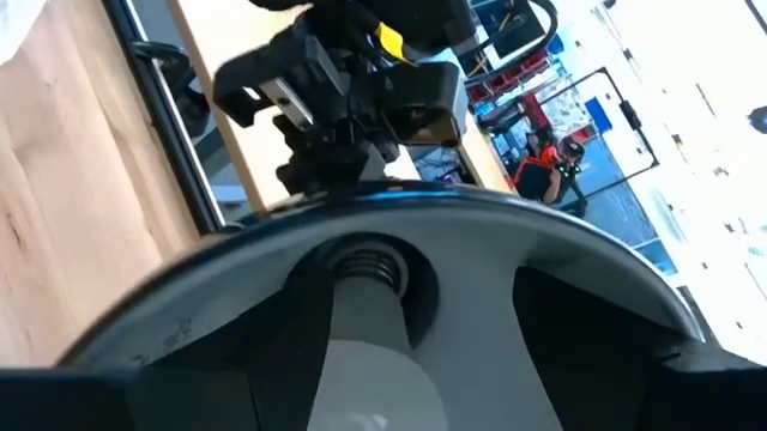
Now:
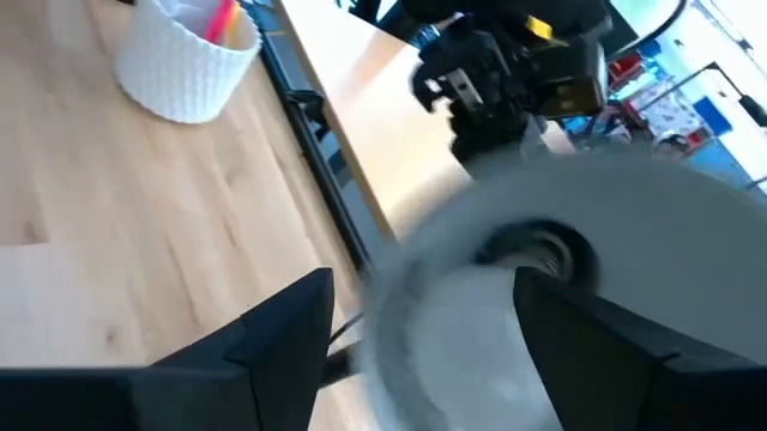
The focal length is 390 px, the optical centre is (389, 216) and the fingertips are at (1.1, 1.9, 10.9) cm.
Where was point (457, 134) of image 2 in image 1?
[292, 152]
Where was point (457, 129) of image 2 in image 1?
[291, 147]
